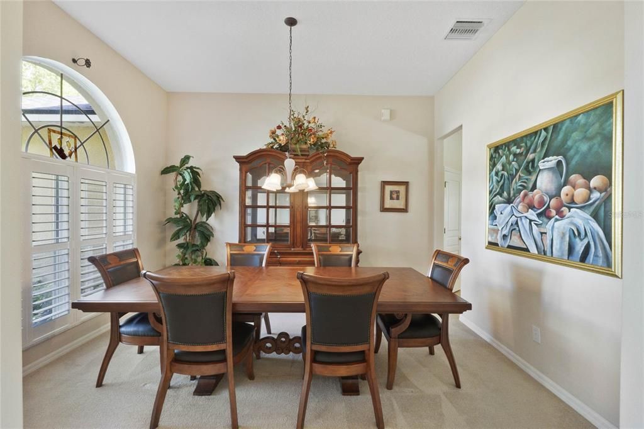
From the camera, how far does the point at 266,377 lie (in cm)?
211

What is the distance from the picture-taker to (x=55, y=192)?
7.68 feet

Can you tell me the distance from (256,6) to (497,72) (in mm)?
2236

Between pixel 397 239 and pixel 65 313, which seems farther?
pixel 397 239

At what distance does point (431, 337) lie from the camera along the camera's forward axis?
6.37 feet

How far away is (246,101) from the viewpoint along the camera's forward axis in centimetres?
393

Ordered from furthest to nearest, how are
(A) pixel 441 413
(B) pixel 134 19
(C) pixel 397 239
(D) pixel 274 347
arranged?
(C) pixel 397 239 > (B) pixel 134 19 > (D) pixel 274 347 > (A) pixel 441 413

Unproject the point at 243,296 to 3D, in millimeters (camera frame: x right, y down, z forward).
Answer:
(-490, 514, 1719)

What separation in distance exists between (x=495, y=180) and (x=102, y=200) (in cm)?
391

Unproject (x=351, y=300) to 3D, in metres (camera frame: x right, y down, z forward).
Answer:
(0.16, 0.47, 1.49)

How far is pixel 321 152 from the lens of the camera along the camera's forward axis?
3.50m

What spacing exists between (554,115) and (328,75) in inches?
91.6

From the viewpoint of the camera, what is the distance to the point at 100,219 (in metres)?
2.79

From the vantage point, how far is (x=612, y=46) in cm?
159

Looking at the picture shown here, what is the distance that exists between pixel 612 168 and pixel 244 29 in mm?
2928

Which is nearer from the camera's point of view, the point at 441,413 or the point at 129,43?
the point at 441,413

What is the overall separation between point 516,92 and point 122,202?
410cm

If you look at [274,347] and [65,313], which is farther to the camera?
[65,313]

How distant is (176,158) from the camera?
394cm

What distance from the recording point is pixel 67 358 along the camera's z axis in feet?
7.72

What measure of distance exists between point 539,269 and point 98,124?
4337 millimetres

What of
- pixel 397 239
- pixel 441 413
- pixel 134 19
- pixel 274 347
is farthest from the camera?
pixel 397 239

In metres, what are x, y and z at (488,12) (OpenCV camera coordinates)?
(1.40, -1.70, 2.31)
